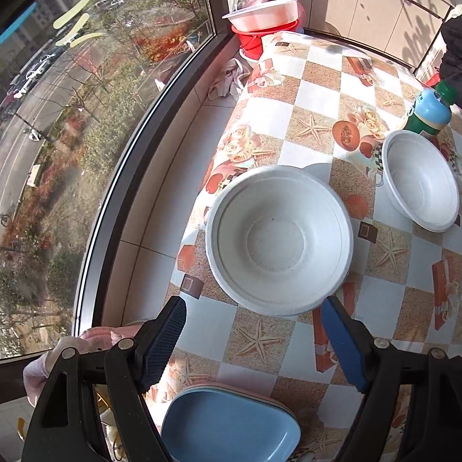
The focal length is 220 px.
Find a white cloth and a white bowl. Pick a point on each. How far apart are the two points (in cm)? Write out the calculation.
White cloth: at (227, 82), depth ~ 93.3 cm
White bowl: at (279, 235), depth ~ 23.2 cm
Difference across the image ~ 85.2 cm
Depth difference = 93.3 - 23.2 = 70.1 cm
Straight-line distance = sqrt(difference across the image**2 + depth difference**2) = sqrt(85.2**2 + 70.1**2) = 110.3 cm
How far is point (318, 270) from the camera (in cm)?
21.0
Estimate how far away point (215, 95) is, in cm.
95.2
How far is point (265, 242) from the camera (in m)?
0.232
